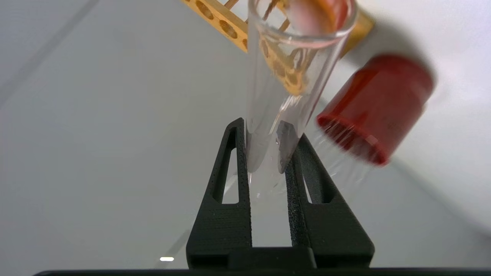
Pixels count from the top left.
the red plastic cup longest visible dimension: 11.0 cm
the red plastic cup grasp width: 7.3 cm
